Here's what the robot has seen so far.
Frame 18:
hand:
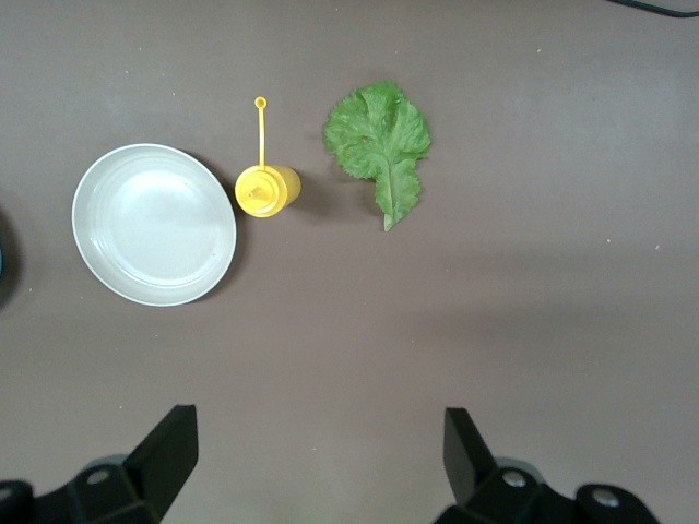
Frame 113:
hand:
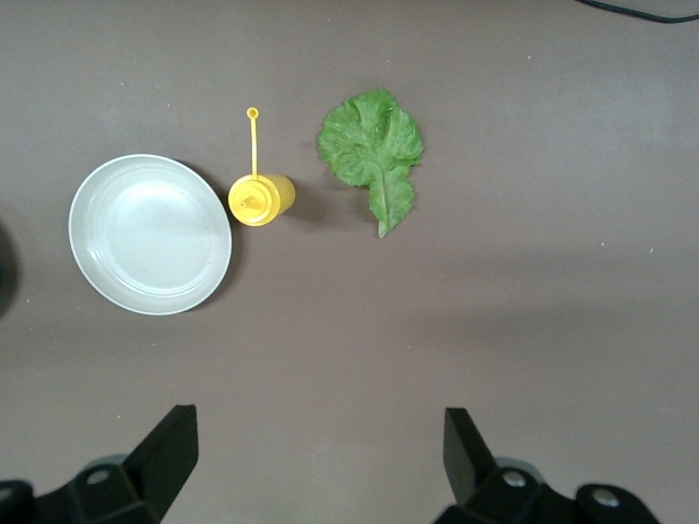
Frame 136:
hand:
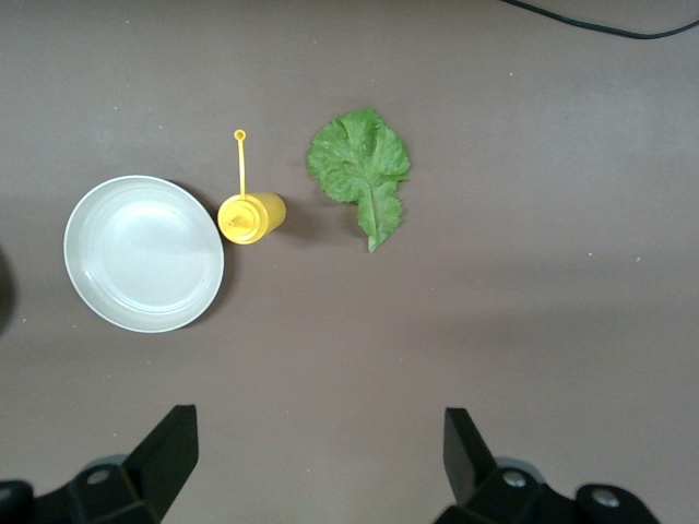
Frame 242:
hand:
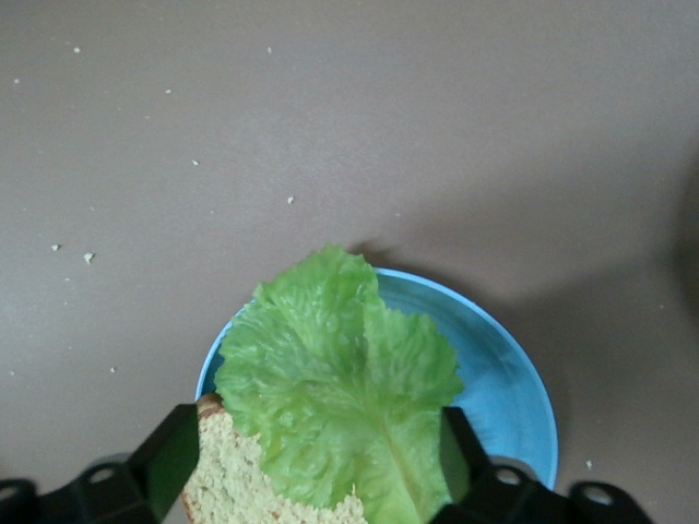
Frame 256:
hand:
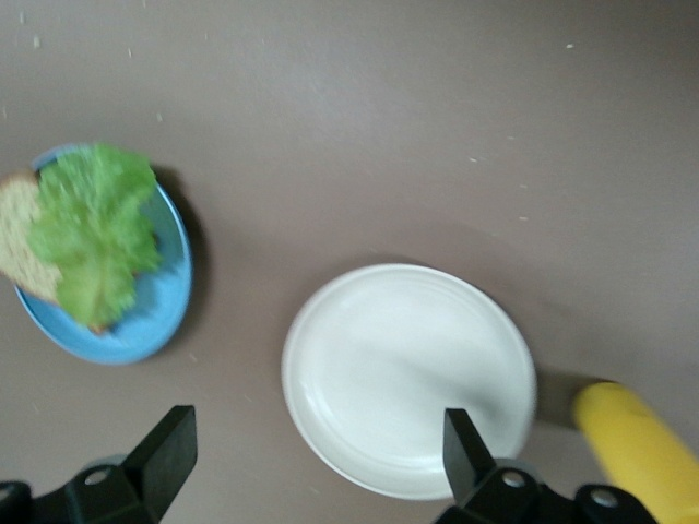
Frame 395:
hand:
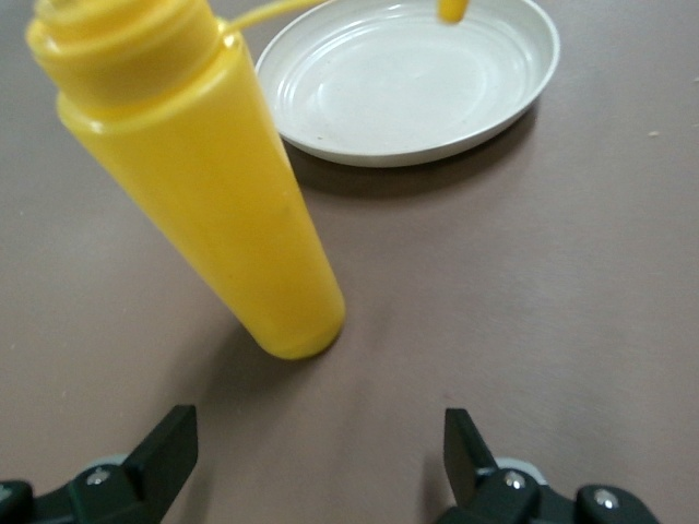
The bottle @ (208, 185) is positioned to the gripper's left.
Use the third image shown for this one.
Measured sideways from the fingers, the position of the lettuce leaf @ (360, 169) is one inch to the right.
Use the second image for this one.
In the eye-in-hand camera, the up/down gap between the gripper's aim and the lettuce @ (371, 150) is six inches up.
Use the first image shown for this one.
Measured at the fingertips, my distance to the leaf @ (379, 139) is fifteen inches.
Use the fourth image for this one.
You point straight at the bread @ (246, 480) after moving two inches to the left and two inches down.
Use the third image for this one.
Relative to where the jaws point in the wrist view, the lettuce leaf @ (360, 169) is five inches up.
